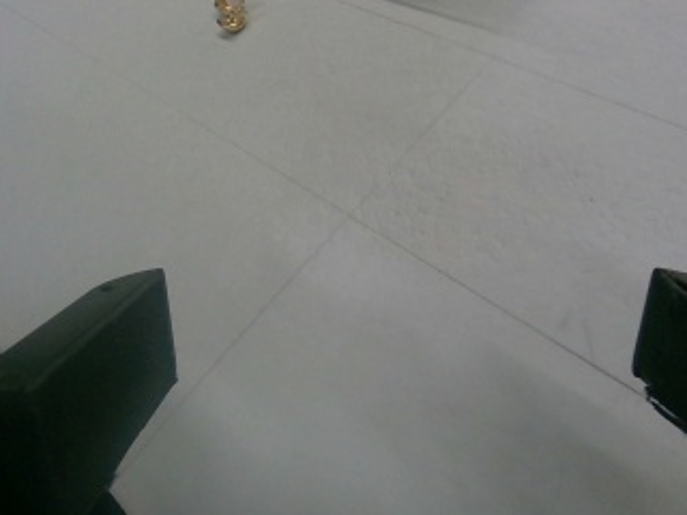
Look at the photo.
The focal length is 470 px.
1. Work out how far the spot at [565, 26] is from the spot at [441, 265].
A: 12.2 cm B: 20.6 cm
A: 12.2 cm
2. Work out how far the spot at [226, 183] is from the spot at [597, 234].
A: 13.1 cm B: 4.2 cm C: 23.0 cm D: 7.4 cm
A: 13.1 cm
3. Work out how far the spot at [318, 466] is from the spot at [129, 385].
A: 32.8 cm B: 6.8 cm C: 19.4 cm D: 11.5 cm
B: 6.8 cm
